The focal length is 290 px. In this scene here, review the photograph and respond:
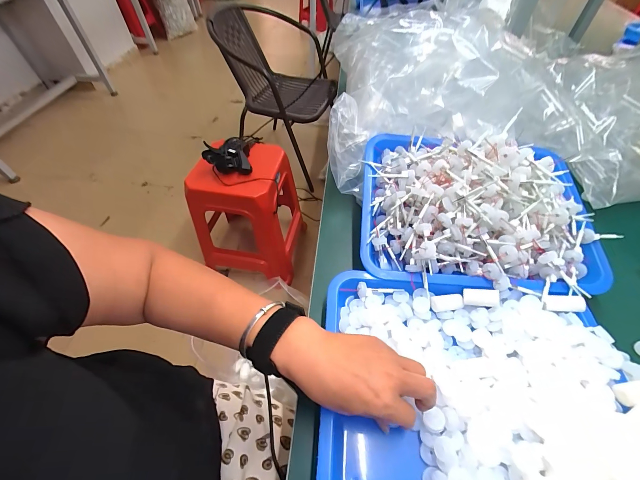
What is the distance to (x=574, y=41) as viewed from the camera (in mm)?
1015

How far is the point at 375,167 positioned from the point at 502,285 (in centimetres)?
24.5

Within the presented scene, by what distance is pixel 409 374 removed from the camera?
0.270 meters

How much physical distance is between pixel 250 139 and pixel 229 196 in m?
0.308

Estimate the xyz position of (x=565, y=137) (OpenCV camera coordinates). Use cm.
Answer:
(43.2, -18.0, 50.9)

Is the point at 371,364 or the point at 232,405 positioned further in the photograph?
the point at 232,405

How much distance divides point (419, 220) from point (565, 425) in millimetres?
251

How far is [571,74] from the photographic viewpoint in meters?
0.601

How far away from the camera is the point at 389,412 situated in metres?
0.247

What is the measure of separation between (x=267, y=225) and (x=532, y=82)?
83.0 cm

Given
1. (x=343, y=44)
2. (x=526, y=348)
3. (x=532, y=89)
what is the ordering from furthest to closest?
1. (x=343, y=44)
2. (x=532, y=89)
3. (x=526, y=348)

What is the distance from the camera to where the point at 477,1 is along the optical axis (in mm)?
880

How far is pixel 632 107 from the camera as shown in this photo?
54.2cm

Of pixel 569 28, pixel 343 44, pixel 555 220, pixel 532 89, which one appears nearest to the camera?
pixel 555 220

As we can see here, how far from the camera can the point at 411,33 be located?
22.91 inches

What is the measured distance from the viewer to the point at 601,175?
510 mm

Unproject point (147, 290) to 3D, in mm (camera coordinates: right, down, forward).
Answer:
(-180, 53, 302)

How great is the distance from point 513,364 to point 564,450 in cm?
8.0

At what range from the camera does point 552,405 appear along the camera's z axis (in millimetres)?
293

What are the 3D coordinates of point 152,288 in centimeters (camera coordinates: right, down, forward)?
(-17.3, 5.0, 30.0)

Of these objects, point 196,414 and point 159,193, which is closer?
point 196,414

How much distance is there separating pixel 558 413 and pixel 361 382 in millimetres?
210

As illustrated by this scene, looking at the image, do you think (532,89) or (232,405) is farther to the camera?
(532,89)
